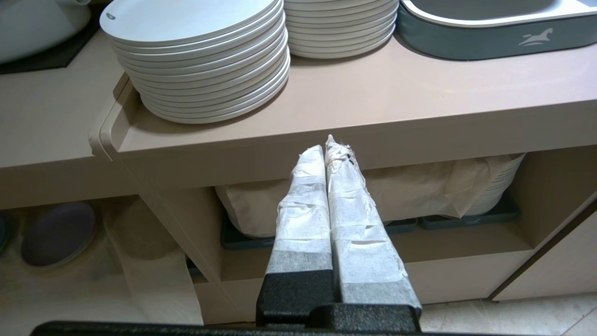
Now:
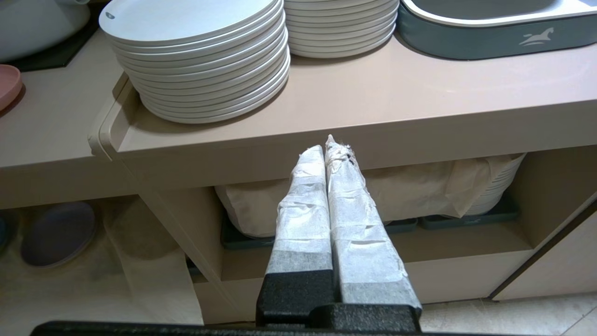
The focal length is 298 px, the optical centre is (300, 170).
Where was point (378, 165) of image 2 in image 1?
[379, 165]
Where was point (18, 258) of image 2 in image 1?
[19, 258]
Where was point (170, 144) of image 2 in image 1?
[171, 144]
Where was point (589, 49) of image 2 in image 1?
[588, 50]
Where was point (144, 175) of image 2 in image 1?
[144, 175]
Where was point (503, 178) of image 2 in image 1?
[503, 178]
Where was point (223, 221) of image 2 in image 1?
[223, 221]
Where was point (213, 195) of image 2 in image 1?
[213, 195]
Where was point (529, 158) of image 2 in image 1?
[528, 158]
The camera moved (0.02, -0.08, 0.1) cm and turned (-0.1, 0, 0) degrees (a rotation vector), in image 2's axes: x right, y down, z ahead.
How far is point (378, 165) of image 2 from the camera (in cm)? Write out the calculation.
Same point in image 1: (379, 165)
Lens distortion: small
With the camera's turn undone = (379, 165) rotated by (0.1, 0, 0) degrees = (379, 164)
Shift in x = 379 - 378 = 1 px, too small to triangulate
Depth ~ 46.5 cm
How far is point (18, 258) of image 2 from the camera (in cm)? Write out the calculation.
Same point in image 1: (19, 258)
Lens distortion: too large to triangulate
Depth ~ 80.3 cm
